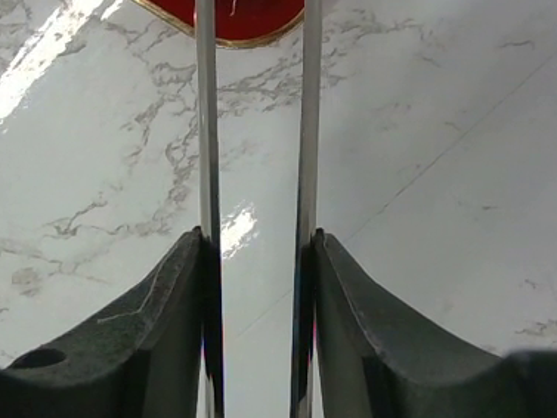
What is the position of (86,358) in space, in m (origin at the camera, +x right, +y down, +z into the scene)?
(-0.024, 0.019, 0.074)

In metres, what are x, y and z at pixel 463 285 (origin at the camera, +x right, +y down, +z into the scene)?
(0.074, 0.031, 0.236)

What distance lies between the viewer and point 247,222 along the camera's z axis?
0.228 m

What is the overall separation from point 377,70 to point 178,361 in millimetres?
147

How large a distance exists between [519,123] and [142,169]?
14.2 cm

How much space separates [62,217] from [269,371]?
10.7cm

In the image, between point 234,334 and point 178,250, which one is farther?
point 234,334

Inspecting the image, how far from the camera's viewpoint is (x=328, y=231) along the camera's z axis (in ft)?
0.749

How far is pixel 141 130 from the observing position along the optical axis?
0.216m

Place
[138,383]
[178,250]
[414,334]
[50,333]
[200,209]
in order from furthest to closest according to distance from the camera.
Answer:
[50,333] > [200,209] > [178,250] > [414,334] > [138,383]

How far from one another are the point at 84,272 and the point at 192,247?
0.395ft

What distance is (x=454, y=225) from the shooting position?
227 millimetres

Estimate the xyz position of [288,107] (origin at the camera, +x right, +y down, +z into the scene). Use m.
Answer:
(0.004, -0.038, 0.212)

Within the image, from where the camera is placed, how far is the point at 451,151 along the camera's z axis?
217mm

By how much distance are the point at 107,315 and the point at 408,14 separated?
155mm

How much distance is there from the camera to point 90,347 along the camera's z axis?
0.261 ft

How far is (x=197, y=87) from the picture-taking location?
211 millimetres

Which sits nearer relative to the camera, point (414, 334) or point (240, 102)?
point (414, 334)

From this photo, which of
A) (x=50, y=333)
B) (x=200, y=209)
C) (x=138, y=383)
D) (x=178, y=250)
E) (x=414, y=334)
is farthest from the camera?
(x=50, y=333)

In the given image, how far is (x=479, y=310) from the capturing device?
0.786 feet

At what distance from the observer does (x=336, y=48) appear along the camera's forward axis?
0.670ft

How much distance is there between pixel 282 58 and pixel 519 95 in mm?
87

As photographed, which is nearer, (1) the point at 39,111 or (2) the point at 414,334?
(2) the point at 414,334
